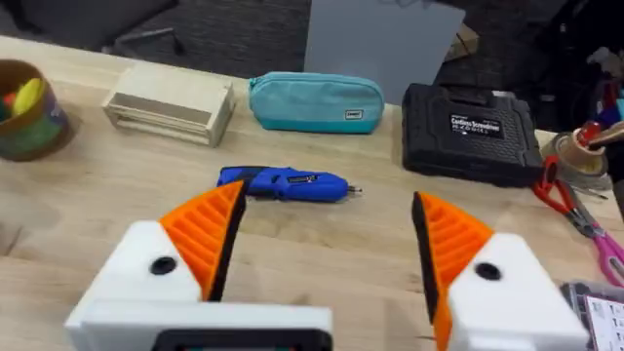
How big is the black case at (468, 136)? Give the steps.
True size ≈ 22.6 cm
Endpoints: (403, 126), (539, 147)
Size in pixels = √((539 - 403)² + (147 - 126)²) = 138 px
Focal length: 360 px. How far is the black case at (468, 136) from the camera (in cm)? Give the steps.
Distance from the camera = focal length · true size / size in pixels = 360 · 22.6 / 138 = 59.0 cm
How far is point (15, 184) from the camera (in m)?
0.555
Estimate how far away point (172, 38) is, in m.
1.963
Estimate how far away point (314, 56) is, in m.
1.567
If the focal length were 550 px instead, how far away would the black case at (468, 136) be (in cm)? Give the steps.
Distance from the camera = focal length · true size / size in pixels = 550 · 22.6 / 138 = 90.1 cm
